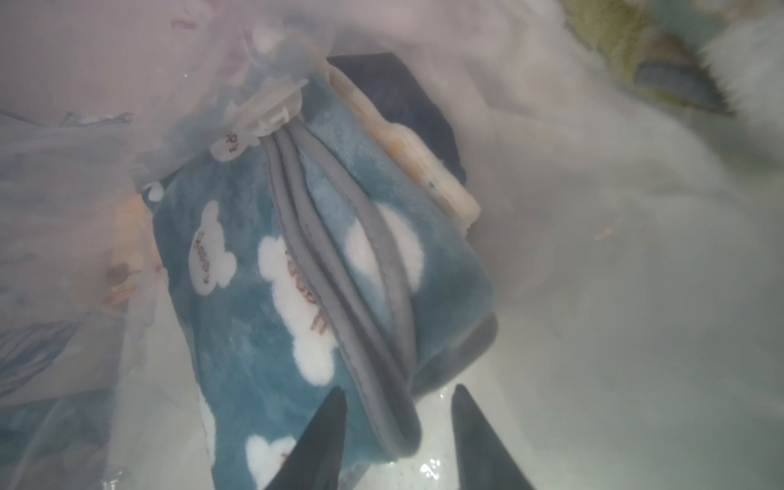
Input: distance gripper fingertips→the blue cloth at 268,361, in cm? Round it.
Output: 9 centimeters.
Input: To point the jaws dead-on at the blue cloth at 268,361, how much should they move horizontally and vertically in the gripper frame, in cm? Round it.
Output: 7 centimeters to the left / 3 centimeters down.
